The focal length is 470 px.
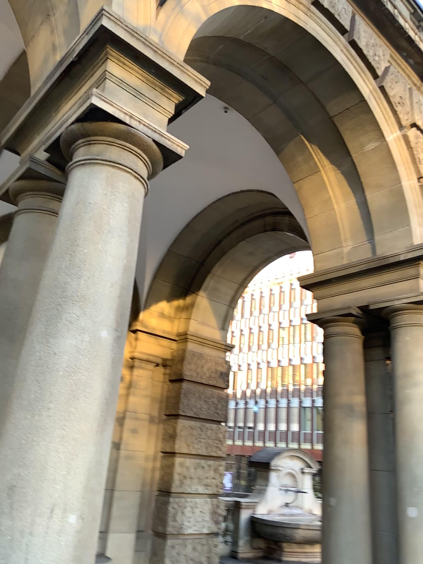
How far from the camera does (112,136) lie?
6.85ft

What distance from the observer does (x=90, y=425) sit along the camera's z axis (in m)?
1.67

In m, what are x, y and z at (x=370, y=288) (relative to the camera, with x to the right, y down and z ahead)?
(1.43, 0.11, 4.20)

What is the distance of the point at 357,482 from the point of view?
12.6ft

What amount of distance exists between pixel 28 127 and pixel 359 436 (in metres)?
3.42

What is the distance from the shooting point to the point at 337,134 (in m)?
4.33

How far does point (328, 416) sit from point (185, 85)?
303cm

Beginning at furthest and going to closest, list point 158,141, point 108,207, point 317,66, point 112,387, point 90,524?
point 317,66
point 158,141
point 108,207
point 112,387
point 90,524

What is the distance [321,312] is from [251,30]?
2528 mm

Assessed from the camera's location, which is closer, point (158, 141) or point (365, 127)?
point (158, 141)

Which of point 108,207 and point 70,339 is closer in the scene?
point 70,339

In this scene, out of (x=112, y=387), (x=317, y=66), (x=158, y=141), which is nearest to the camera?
(x=112, y=387)

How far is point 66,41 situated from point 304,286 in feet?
9.97

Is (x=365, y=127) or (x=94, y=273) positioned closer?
(x=94, y=273)

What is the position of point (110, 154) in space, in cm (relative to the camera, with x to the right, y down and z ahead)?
(-45, -54, 208)

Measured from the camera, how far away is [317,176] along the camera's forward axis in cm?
465

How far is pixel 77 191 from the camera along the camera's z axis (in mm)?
2006

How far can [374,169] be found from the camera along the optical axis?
4.23 meters

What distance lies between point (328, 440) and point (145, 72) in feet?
10.7

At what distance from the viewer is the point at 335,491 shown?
388 cm

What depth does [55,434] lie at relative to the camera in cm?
161

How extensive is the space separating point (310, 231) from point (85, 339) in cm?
351

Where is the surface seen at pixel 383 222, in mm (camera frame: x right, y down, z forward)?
(1570, -487, 4254)
